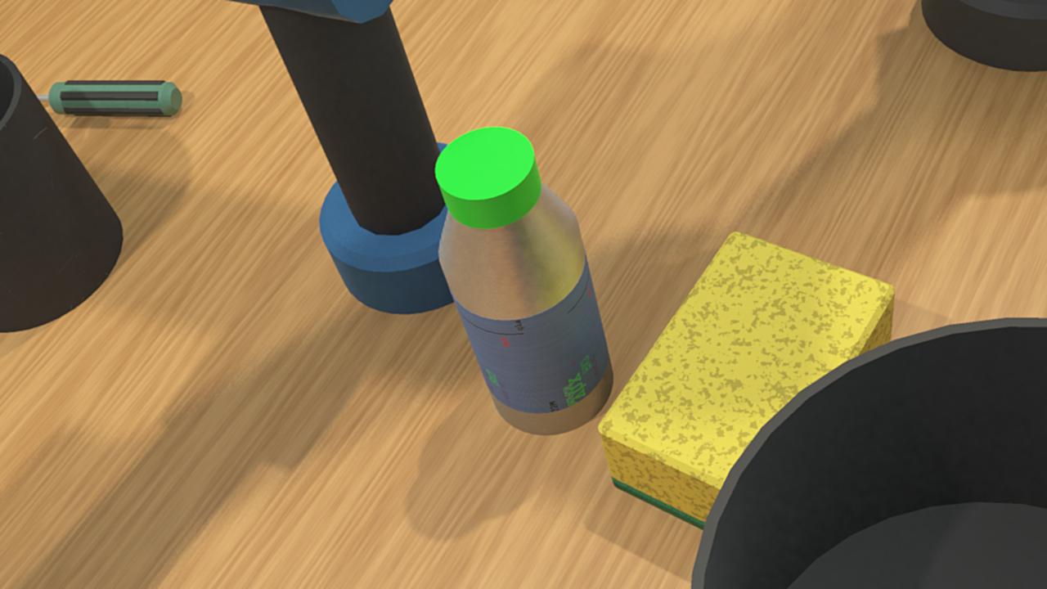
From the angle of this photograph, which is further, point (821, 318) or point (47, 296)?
point (47, 296)

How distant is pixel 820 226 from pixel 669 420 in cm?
12.9

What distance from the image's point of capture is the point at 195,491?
0.446 metres

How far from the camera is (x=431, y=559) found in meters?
0.410

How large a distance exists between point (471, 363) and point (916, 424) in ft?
0.576

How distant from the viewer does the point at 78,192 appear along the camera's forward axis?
503mm

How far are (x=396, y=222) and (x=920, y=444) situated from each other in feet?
0.677

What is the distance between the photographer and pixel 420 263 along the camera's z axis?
0.452 meters

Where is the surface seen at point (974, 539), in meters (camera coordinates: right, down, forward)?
(0.141, 0.077, 0.373)

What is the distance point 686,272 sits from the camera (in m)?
0.466

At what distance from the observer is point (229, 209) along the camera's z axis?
1.765ft

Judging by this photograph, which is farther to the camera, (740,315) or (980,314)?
(980,314)

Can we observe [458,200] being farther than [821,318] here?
No

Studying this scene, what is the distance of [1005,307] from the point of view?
42.8cm

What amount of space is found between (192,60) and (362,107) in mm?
239

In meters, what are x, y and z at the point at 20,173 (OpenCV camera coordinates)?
(-0.198, -0.047, 0.470)

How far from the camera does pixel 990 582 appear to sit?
364 mm

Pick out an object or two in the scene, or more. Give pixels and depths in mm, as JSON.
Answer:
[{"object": "bottle", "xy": [522, 284], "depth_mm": 367}]
